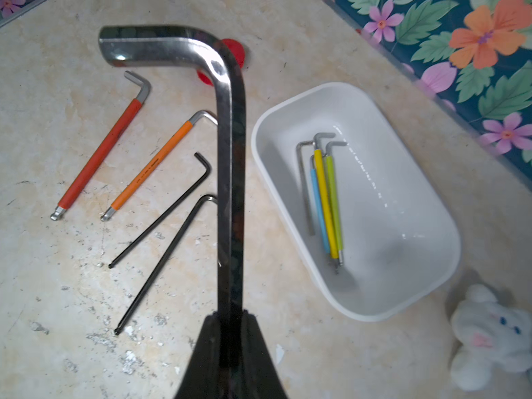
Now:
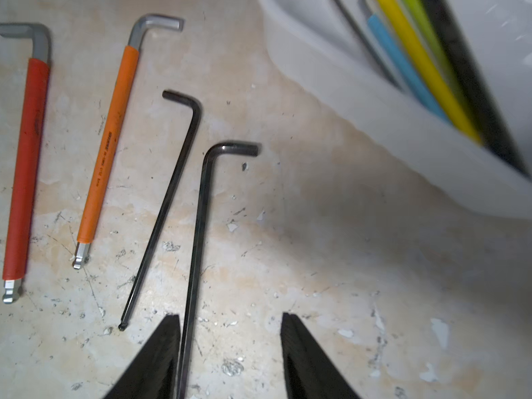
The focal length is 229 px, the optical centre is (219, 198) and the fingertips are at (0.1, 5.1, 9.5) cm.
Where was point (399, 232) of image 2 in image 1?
[281, 289]
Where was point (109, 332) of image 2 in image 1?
[100, 266]
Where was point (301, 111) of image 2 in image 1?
[260, 199]
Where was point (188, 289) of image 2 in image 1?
[157, 264]
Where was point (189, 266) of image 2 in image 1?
[164, 251]
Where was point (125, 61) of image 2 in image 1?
[183, 127]
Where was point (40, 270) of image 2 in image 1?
[78, 210]
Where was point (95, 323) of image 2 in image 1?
[95, 257]
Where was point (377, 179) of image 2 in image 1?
[282, 256]
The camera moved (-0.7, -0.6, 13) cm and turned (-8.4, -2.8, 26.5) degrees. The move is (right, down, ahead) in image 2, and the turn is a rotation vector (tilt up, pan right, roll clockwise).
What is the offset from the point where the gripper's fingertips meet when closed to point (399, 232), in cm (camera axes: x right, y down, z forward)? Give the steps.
In image 1: (281, 289)
Lens distortion: small
Corrected for the turn = (281, 289) rotated by (8.4, 2.8, -26.5) degrees = (317, 216)
Disparity in x = 317 - 399 = -82 px
Pixels from centre = 317 - 219 = 98 px
Depth = (focal length * move right - pixels from centre * move ahead) / disparity = (229 * (-0.7) - 98 * 13) / (-82) = (-160.3 - 1274) / (-82) = -1434.3 / (-82) = 17.5 cm
Right of the camera ≈ 13.8 cm
Down from the camera ≈ 2.4 cm
From the fingertips = (right, down, depth) - fingertips = (13.8, 2.4, 17.5) - (0.1, 5.1, 9.5) = (13.7, -2.7, 8.0) cm
Would the fingertips close on that exact spot? no
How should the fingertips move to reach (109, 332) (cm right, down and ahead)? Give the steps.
In image 1: (100, 266)
Lens distortion: small
Corrected for the turn = (100, 266) rotated by (8.4, 2.8, -26.5) degrees = (151, 271)
Disparity in y = 271 - 332 = -61 px
Pixels from centre = 271 - 198 = 73 px
Depth = (focal length * move down - pixels from centre * move ahead) / disparity = (229 * (-0.6) - 73 * 13) / (-61) = (-137.4 - 949) / (-61) = -1086.4 / (-61) = 17.8 cm
Right of the camera ≈ -8.7 cm
Down from the camera ≈ 9.7 cm
From the fingertips = (right, down, depth) - fingertips = (-8.7, 9.7, 17.8) - (0.1, 5.1, 9.5) = (-8.8, 4.6, 8.3) cm
Would the fingertips close on that exact spot? no
